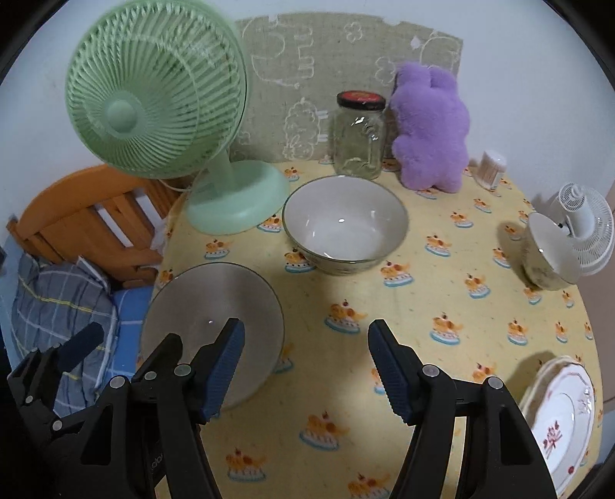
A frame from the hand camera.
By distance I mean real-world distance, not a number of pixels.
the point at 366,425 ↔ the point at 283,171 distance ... 39.5 cm
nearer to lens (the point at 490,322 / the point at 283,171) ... the point at 490,322
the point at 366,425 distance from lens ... 17.4 cm
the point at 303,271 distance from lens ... 27.7 cm
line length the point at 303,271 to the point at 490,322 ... 24.2 cm
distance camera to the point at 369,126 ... 28.6 cm
